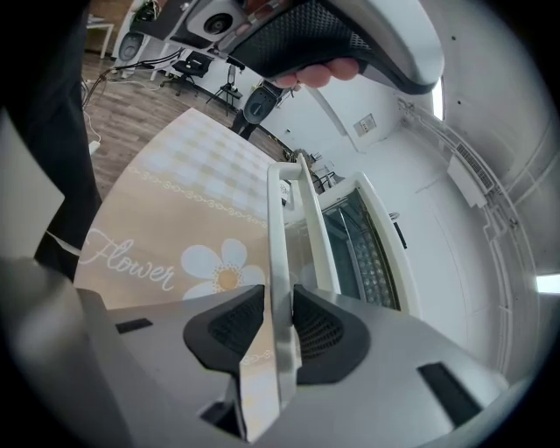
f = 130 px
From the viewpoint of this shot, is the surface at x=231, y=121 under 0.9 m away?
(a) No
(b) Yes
(a) No
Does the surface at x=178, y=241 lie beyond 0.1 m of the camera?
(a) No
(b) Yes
(b) Yes
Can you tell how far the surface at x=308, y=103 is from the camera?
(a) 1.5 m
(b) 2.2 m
(b) 2.2 m
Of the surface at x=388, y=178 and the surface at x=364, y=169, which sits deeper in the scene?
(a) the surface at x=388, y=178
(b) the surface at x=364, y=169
(b) the surface at x=364, y=169
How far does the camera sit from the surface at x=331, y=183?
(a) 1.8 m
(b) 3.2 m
(b) 3.2 m
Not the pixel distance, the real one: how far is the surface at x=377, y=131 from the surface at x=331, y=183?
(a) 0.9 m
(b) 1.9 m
(b) 1.9 m
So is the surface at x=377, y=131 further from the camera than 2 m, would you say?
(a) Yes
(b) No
(a) Yes
